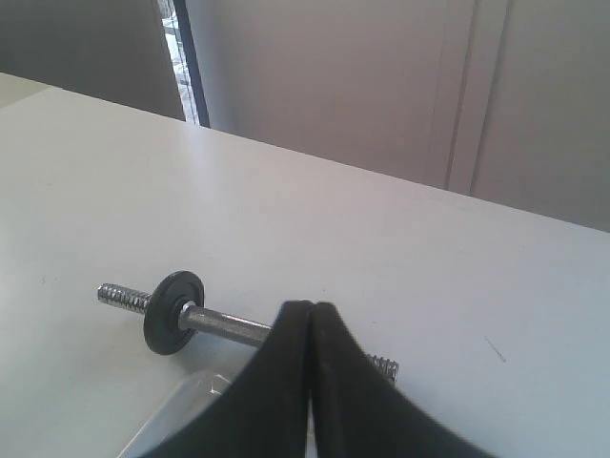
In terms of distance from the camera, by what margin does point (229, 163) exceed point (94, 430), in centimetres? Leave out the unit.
37.7
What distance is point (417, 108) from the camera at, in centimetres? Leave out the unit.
116.6
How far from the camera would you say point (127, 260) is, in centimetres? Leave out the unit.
66.0
